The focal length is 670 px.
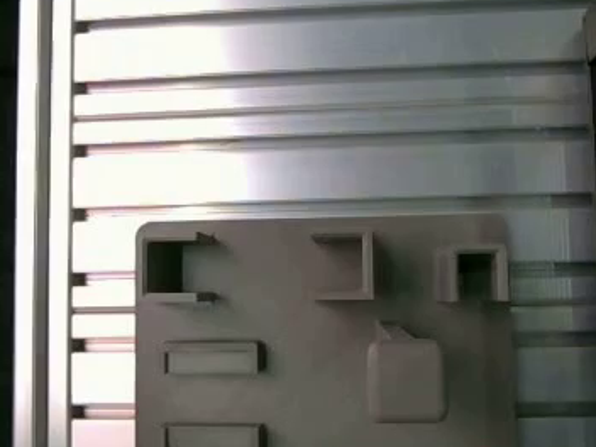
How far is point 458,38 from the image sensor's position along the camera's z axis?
395mm

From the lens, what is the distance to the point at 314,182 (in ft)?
1.297

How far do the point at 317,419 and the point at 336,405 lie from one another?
13mm

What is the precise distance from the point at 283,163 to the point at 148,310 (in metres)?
0.116

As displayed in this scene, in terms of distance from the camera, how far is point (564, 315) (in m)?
0.383

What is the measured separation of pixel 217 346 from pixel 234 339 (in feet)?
0.034

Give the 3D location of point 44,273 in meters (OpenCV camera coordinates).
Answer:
(-0.151, 0.030, 0.400)

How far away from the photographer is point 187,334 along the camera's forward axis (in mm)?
386

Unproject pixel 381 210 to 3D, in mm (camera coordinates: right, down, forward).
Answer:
(49, -7, 392)

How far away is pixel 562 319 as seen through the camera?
38.3cm

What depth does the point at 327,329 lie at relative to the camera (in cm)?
38.6

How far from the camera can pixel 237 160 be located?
1.307ft

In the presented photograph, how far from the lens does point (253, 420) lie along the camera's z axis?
1.260 feet

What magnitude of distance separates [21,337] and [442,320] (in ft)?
0.812

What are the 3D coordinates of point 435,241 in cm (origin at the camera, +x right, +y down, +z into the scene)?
(7.9, 1.0, 38.5)

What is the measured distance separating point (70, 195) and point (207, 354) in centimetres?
12.6

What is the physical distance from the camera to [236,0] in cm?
40.4

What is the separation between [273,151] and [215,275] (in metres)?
0.080
